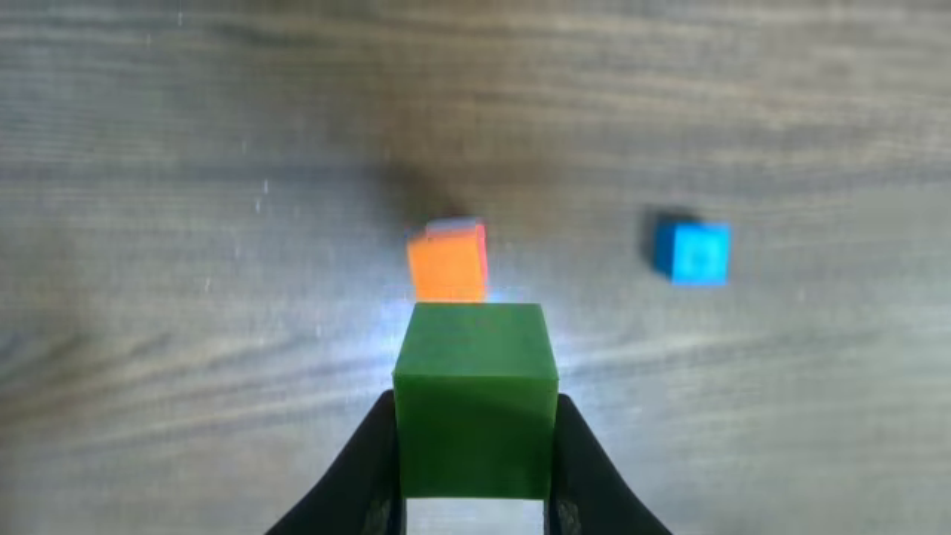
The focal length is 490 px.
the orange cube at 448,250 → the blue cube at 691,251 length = 121 mm
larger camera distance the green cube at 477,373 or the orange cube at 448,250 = the orange cube
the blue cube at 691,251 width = 33 mm
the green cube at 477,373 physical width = 26 mm
